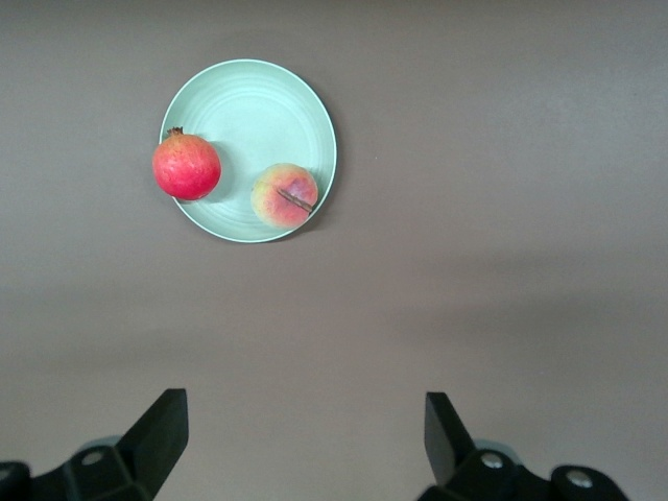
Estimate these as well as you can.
Question: Edge to edge, how wide is the fruit, in cm? Reply in plain English.
Answer: Somewhere near 8 cm.

Question: What's the camera depth reading for the fruit, in cm? Reply in plain English.
Answer: Roughly 47 cm from the viewpoint.

